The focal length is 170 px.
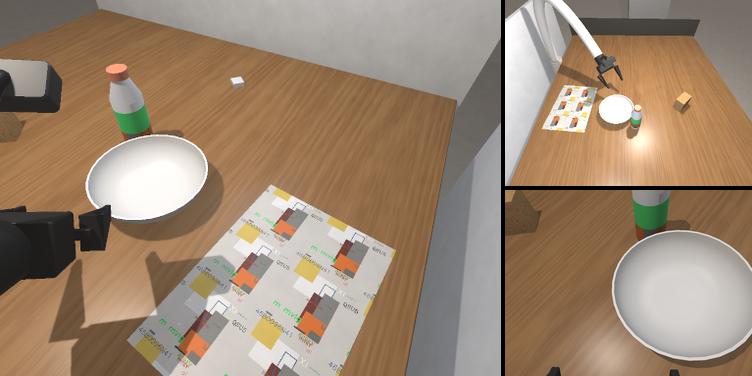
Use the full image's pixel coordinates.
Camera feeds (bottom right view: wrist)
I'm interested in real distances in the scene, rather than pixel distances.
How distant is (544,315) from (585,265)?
0.103 meters

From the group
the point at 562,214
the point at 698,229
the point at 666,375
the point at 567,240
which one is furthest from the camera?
the point at 562,214

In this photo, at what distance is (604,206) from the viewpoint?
14.59 inches

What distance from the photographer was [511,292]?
290 millimetres

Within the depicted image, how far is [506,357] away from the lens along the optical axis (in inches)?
9.42

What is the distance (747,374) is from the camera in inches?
7.83

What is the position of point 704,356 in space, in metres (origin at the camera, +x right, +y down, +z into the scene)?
(0.076, 0.074, 0.171)

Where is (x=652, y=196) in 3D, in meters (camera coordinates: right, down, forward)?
(0.030, -0.105, 0.208)

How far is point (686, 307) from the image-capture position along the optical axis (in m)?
0.240

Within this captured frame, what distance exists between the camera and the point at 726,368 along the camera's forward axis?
20.4cm

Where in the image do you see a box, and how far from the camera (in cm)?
(519, 213), 31.7 cm

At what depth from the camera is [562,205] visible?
0.388 m

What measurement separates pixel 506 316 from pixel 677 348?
0.262m

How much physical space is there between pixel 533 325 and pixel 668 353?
0.663 feet

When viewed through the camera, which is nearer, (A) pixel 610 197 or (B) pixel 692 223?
(B) pixel 692 223

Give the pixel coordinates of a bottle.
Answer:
(650, 211)

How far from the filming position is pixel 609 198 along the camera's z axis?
0.382m

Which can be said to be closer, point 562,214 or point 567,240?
point 567,240

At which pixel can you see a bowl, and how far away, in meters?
[684,295], 0.250 meters

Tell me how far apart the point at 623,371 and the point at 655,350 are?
0.064m
